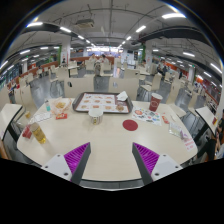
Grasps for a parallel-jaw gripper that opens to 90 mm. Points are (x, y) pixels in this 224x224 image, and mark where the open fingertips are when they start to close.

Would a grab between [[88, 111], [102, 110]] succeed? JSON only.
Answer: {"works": false, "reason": "misses"}

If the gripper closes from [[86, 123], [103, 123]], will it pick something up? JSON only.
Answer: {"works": false, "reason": "misses"}

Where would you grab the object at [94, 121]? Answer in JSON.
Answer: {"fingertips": [[88, 117], [103, 117]]}

